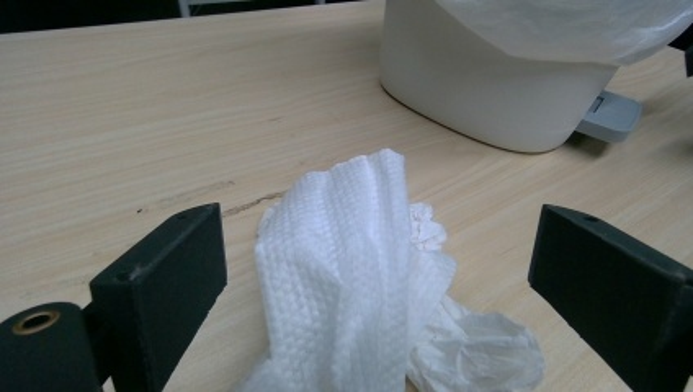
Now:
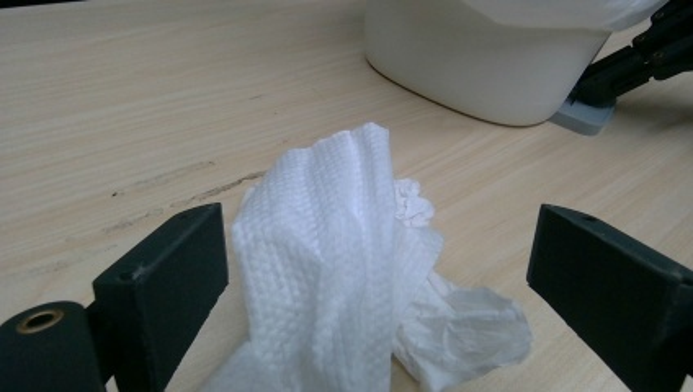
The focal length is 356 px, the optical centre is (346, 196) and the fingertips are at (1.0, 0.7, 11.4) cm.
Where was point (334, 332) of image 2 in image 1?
[352, 353]
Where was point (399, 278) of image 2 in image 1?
[414, 301]
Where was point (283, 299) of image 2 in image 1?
[303, 319]
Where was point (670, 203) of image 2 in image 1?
[682, 232]
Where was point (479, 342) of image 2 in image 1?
[492, 367]
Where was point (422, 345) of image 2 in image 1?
[435, 368]
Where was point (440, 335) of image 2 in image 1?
[453, 359]
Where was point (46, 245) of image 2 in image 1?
[75, 258]
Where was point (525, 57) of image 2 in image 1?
[536, 88]
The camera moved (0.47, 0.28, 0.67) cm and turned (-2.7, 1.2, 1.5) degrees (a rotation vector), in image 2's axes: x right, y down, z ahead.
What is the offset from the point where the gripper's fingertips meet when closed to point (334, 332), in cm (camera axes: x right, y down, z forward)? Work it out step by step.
In image 1: (352, 353)
Lens distortion: small
With the camera's turn undone = (352, 353) rotated by (2.7, -1.2, -1.5) degrees = (348, 333)
Parallax in x = 348 - 334 = 14 px
Pixels from centre = 348 - 346 = 2 px
Depth = (focal length × move right - pixels from centre × move ahead) / parallax = (356 × 0.47 - 2 × 0.67) / 14 = (167.32 - 1.34) / 14 = 165.98 / 14 = 11.9 cm
Right of the camera = (x - centre x) × depth / focal length = (334 - 346) × 11.9 / 356 = -0.4 cm
Down from the camera = (y - centre y) × depth / focal length = (332 - 196) × 11.9 / 356 = 4.5 cm
Offset = (right, down, depth) - fingertips = (-0.4, 4.5, 11.9) - (1.0, 0.7, 11.4) = (-1.4, 3.8, 0.5) cm
Between the fingers? no
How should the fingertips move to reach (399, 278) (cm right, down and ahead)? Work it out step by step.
In image 1: (414, 301)
Lens distortion: small
With the camera's turn undone = (414, 301) rotated by (2.7, -1.2, -1.5) degrees = (408, 281)
Parallax in x = 408 - 399 = 9 px, too small to triangulate
Depth by eye ≈ 14.6 cm
Right of the camera = (x - centre x) × depth / focal length = (399 - 346) × 14.6 / 356 = 2.2 cm
Down from the camera = (y - centre y) × depth / focal length = (278 - 196) × 14.6 / 356 = 3.4 cm
Offset = (right, down, depth) - fingertips = (2.2, 3.4, 14.6) - (1.0, 0.7, 11.4) = (1.2, 2.7, 3.2) cm
Between the fingers? no
